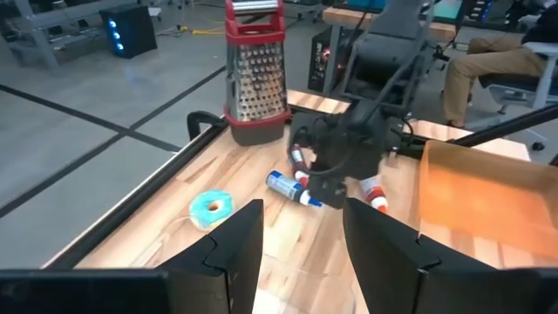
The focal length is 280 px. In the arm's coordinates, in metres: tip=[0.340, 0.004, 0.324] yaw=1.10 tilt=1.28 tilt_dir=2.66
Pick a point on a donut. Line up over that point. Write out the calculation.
Donut: pixel (212, 203)
Going straight down, the gripper lands: below the image
Offset right in the image ≈ -0.126 m
Offset up in the image ≈ 0.290 m
Image right, in the arm's axes = (cos(yaw), sin(yaw)) = (cos(1.10), sin(1.10)) = (0.454, 0.891)
Image up, in the arm's axes = (-sin(yaw), cos(yaw)) = (-0.891, 0.454)
Move = offset right × image right + offset up × image up = -0.126 × (0.454, 0.891) + 0.290 × (-0.891, 0.454) = (-0.316, 0.019) m
Target = tip + move = (0.340, 0.004) + (-0.316, 0.019) = (0.024, 0.023) m
Distance to move = √((-0.316)² + 0.019²) = 0.317 m
Already lined up (within 0.02 m)? 0.317 ≥ 0.02, so no
